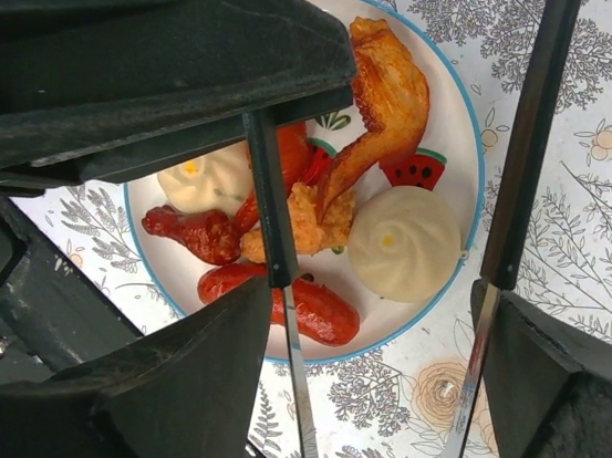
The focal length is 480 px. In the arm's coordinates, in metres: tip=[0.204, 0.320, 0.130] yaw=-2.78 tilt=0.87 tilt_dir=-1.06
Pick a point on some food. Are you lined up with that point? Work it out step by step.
Food: at (405, 245)
Going straight down, the gripper lands at: (401, 264)
Error right in the image ≈ 0.001 m
Error up in the image ≈ 0.009 m
Image right, in the arm's axes = (cos(yaw), sin(yaw)) = (cos(-2.78), sin(-2.78)) = (-0.935, -0.354)
Image up, in the arm's axes = (-sin(yaw), cos(yaw)) = (0.354, -0.935)
Move = error right · image right + error up · image up = 0.001 · (-0.935, -0.354) + 0.009 · (0.354, -0.935) = (0.002, -0.009) m
Goal = tip + move = (0.204, 0.320) + (0.002, -0.009) = (0.206, 0.311) m
Distance to move = √(0.002² + (-0.009)²) = 0.009 m
Lined up (within 0.02 m)? 0.009 < 0.02, so yes
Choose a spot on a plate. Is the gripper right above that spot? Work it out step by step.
Plate: at (452, 145)
Going straight down, the gripper lands at: (401, 264)
Error right in the image ≈ 0.023 m
Error up in the image ≈ 0.060 m
Image right, in the arm's axes = (cos(yaw), sin(yaw)) = (cos(-2.78), sin(-2.78)) = (-0.935, -0.354)
Image up, in the arm's axes = (-sin(yaw), cos(yaw)) = (0.354, -0.935)
Move = error right · image right + error up · image up = 0.023 · (-0.935, -0.354) + 0.060 · (0.354, -0.935) = (0.000, -0.064) m
Goal = tip + move = (0.204, 0.320) + (0.000, -0.064) = (0.204, 0.256) m
Distance to move = √(0.000² + (-0.064)²) = 0.064 m
Lined up (within 0.02 m)? 0.064 ≥ 0.02, so no
